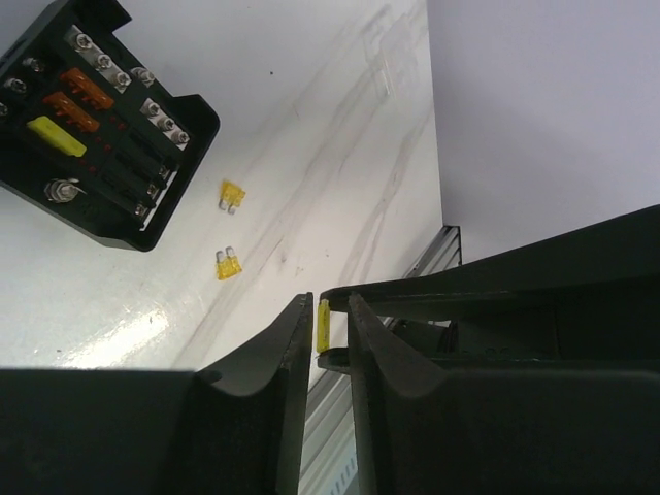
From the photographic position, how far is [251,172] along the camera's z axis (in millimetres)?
295

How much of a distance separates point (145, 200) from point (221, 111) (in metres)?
0.095

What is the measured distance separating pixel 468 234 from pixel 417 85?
32.6 cm

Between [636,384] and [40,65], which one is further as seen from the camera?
[40,65]

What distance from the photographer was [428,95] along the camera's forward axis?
585 millimetres

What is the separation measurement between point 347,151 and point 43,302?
11.58 inches

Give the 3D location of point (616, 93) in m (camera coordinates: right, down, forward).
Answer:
(0.373, -0.203, 0.520)

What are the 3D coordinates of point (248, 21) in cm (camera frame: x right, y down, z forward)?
(-5.8, -16.1, 28.2)

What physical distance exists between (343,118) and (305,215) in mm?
113

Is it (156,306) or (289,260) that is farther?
(289,260)

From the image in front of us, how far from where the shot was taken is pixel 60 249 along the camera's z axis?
191 millimetres

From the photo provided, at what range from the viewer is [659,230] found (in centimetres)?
12.4

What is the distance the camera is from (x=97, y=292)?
0.680 feet

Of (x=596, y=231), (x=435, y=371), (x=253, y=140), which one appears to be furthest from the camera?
(x=253, y=140)

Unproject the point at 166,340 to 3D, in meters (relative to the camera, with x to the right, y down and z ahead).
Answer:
(-0.099, 0.056, 0.244)

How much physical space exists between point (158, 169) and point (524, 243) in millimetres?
677

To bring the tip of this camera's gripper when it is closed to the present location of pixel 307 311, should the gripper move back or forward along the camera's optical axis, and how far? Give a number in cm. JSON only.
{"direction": "back", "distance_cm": 2.8}

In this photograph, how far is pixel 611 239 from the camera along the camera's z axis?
0.431 feet

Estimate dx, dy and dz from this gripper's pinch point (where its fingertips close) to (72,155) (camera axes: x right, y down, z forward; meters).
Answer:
(-0.101, -0.057, 0.017)

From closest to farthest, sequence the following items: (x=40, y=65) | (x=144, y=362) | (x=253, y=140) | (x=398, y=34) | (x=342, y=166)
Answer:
(x=40, y=65), (x=144, y=362), (x=253, y=140), (x=342, y=166), (x=398, y=34)

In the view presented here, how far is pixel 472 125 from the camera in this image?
2.067 feet

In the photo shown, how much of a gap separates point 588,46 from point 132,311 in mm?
600

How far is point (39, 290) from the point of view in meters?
0.185

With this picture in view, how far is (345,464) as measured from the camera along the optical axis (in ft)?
1.462

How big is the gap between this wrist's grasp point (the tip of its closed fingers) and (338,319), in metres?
0.269

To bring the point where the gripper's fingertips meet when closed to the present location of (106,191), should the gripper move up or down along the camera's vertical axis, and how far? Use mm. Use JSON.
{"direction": "up", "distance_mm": 44}

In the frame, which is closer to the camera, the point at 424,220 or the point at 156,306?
the point at 156,306
